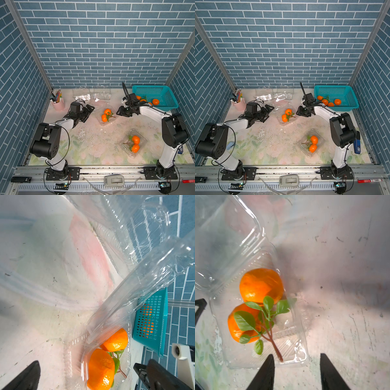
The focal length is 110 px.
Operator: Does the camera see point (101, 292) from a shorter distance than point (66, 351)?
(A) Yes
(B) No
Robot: B
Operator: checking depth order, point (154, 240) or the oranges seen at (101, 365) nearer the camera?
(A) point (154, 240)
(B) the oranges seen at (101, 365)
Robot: B
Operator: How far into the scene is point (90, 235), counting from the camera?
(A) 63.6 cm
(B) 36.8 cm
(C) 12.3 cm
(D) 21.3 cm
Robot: D
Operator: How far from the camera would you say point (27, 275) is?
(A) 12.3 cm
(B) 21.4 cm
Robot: A
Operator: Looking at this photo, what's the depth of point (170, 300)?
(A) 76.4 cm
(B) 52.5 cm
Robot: A
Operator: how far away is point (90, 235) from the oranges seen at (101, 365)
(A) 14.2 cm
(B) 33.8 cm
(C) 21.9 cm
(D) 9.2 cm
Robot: C
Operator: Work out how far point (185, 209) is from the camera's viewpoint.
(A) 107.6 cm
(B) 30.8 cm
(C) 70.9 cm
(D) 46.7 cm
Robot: B
